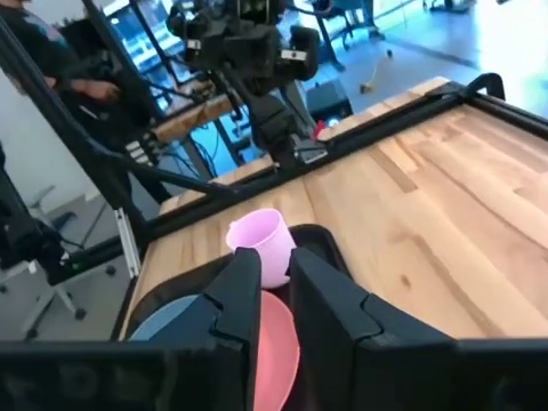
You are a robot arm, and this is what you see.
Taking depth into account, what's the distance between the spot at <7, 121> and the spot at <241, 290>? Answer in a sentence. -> Going straight from the spot at <7, 121> to the spot at <241, 290> covers 417.7 centimeters.
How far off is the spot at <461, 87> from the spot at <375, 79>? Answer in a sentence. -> distance from the spot at <375, 79> to the spot at <461, 87> is roughly 293.6 centimeters
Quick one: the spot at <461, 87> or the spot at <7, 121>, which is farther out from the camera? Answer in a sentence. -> As for the spot at <7, 121> and the spot at <461, 87>, the farther away is the spot at <7, 121>.
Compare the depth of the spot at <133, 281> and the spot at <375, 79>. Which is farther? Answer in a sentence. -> Between the spot at <133, 281> and the spot at <375, 79>, the greater distance from the camera belongs to the spot at <375, 79>.
